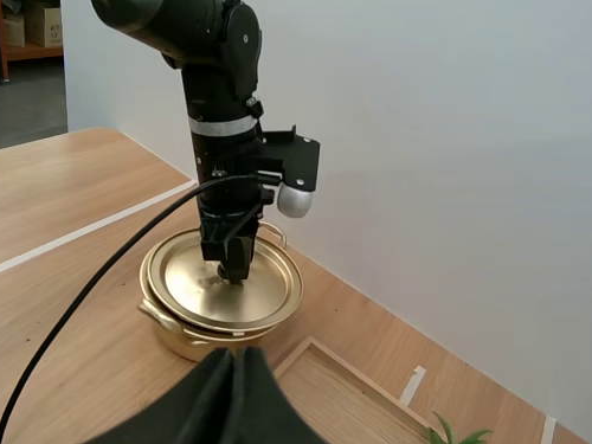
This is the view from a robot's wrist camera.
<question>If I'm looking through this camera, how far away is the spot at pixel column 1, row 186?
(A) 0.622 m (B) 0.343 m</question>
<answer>A</answer>
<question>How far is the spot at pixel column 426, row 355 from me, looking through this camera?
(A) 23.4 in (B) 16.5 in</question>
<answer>A</answer>
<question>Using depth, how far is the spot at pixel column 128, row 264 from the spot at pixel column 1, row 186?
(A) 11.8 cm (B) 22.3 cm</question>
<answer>B</answer>
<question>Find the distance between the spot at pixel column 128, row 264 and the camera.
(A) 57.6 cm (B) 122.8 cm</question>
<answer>A</answer>
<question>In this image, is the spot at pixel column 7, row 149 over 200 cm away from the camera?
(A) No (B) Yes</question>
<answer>A</answer>
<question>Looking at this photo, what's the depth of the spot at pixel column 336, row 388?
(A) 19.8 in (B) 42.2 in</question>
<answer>A</answer>
